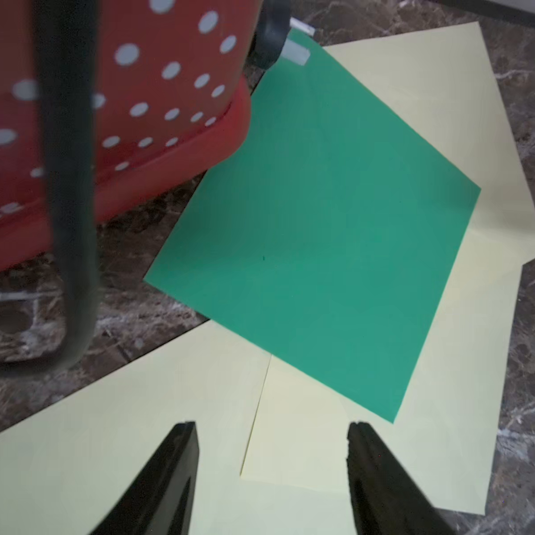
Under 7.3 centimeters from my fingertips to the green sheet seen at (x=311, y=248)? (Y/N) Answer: N
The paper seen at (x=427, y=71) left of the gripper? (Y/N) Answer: N
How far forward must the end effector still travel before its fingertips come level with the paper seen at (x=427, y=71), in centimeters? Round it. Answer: 22 centimeters
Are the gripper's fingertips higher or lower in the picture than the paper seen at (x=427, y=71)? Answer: lower
